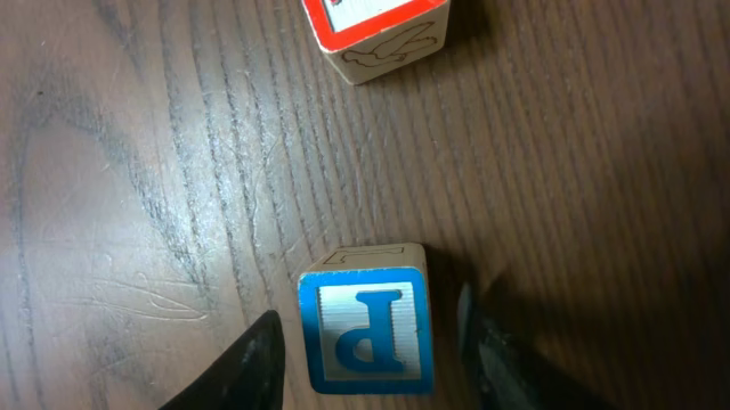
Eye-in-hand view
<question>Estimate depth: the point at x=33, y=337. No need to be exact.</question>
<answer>About 0.14 meters from the camera.</answer>
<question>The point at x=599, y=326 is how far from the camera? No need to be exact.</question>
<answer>The point at x=599, y=326 sits about 0.10 meters away.</answer>
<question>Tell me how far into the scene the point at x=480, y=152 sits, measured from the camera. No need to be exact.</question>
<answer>Around 0.11 meters.</answer>
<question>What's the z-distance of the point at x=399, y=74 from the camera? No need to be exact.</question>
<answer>It's about 0.11 meters away.</answer>
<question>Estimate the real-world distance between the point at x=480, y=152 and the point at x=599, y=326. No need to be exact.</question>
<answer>Just about 0.06 meters.</answer>
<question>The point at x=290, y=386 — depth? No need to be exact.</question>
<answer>The point at x=290, y=386 sits about 0.12 meters away.</answer>
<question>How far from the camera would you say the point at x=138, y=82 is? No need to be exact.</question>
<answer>0.12 meters or so.</answer>
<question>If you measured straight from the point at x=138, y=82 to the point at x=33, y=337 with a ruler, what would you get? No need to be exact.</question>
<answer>~0.10 meters</answer>
